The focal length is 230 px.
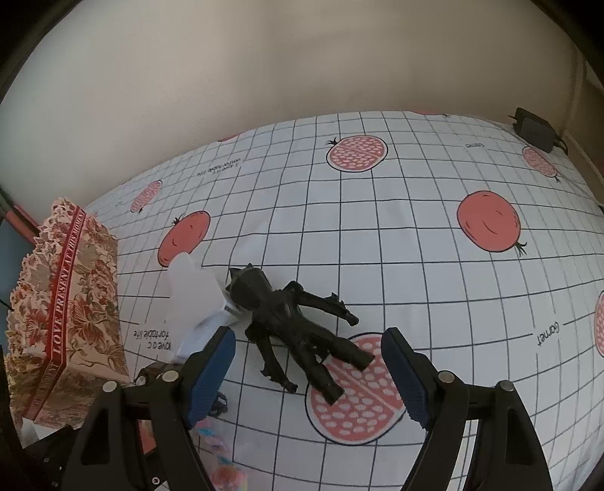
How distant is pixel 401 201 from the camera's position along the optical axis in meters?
0.175

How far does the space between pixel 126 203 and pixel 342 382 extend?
0.438 m

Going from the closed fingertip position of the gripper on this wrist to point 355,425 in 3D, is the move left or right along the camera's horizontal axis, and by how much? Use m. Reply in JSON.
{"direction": "right", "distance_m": 0.027}

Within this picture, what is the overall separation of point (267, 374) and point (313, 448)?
55 mm

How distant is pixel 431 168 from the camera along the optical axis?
0.186 meters

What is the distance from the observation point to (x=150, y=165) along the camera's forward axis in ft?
1.368

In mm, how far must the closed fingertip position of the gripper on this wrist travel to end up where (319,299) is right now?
18

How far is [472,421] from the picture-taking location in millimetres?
87

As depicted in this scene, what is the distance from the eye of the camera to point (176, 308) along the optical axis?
14.9 centimetres

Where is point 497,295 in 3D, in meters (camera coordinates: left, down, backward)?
(-0.133, 0.022, -0.118)

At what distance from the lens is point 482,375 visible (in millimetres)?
99

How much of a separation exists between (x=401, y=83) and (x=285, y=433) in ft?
1.433

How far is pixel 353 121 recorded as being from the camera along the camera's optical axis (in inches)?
9.91

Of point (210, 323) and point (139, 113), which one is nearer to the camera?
point (210, 323)

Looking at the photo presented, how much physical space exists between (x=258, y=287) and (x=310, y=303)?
0.033 m

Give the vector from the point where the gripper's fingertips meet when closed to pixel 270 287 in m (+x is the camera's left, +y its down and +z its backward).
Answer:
(0.023, -0.022, -0.011)

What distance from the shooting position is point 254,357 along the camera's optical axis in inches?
5.58

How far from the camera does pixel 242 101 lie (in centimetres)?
30.6

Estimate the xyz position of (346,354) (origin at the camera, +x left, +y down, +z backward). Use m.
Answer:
(-0.020, 0.046, -0.110)

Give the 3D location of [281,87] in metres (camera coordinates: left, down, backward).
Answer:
(0.039, -0.279, -0.285)

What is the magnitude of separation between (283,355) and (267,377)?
0.018 metres

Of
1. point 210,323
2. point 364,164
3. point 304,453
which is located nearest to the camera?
point 304,453

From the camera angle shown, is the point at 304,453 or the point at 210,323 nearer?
the point at 304,453

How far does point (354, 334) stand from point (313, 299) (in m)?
0.034

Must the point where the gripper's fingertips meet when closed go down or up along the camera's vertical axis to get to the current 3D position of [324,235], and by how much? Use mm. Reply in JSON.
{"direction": "up", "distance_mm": 59}

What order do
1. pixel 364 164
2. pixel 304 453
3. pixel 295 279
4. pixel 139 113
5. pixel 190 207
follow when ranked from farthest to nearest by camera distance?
pixel 139 113
pixel 190 207
pixel 364 164
pixel 295 279
pixel 304 453

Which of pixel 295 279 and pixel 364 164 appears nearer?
pixel 295 279
